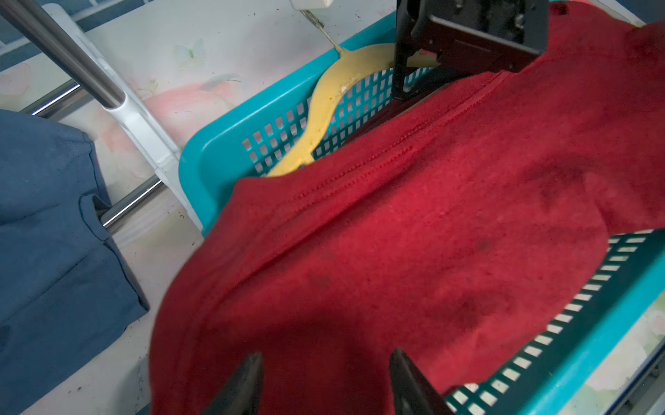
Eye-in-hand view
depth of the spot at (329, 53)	17.1cm
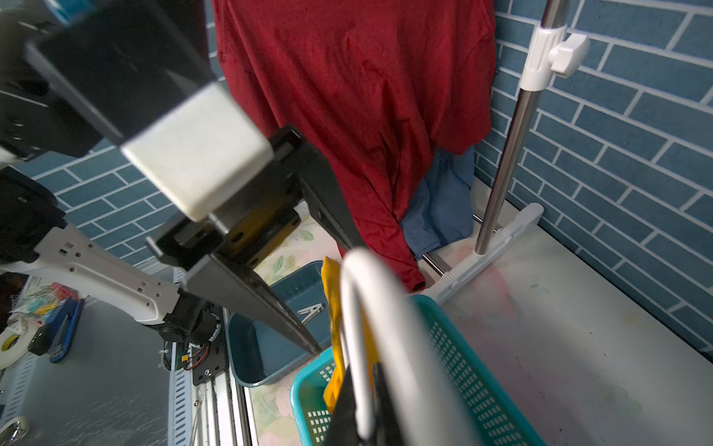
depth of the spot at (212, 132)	6.2cm
